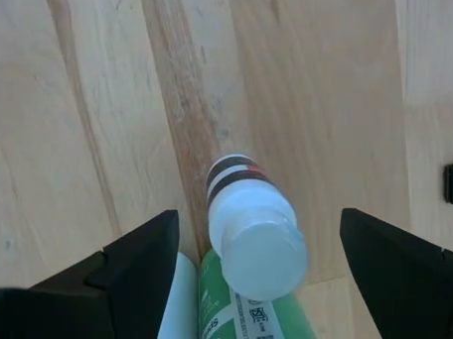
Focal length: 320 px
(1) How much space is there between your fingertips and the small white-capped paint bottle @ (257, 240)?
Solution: 13 millimeters
